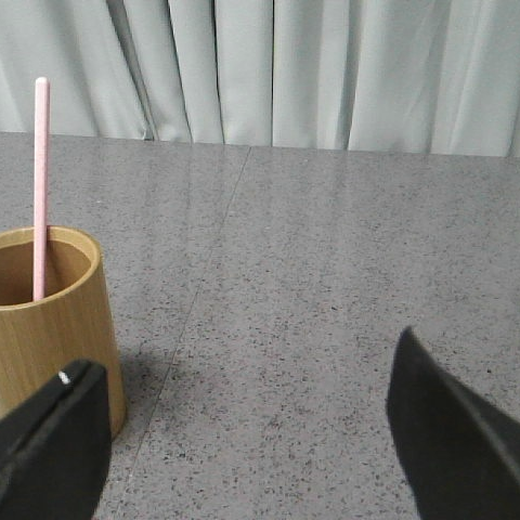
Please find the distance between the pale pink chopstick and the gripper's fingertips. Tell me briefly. Around 238 millimeters to the pale pink chopstick.
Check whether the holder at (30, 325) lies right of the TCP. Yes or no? no
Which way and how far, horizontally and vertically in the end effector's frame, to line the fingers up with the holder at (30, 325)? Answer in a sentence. The gripper should go 108 millimeters left and 63 millimeters down.
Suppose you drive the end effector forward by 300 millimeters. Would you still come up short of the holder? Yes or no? no
